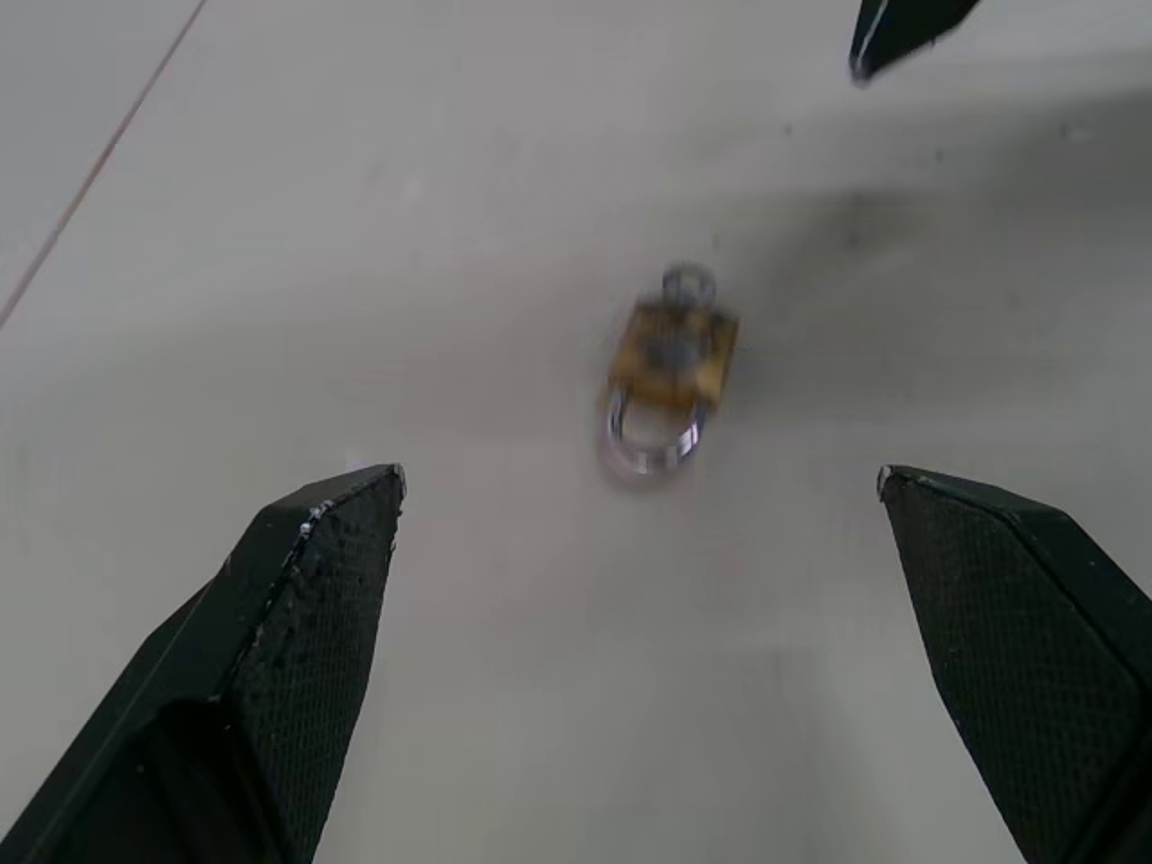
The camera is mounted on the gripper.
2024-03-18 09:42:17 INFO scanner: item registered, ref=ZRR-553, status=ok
Q: Ignore everything else; how wide is the padlock at (675, 355)?
A: approximately 23mm
Q: Please tell me the depth of the padlock at (675, 355) as seen from the camera.
A: approximately 143mm
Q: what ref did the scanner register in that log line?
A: the scanner registered ref ZRR-553.
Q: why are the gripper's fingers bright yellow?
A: they aren't yellow, they're very dark
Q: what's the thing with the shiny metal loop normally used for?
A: locking things shut
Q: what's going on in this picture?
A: a blurry little brass-coloured padlock sits on a pale surface, with a gripper's fingers poking in at the edges.
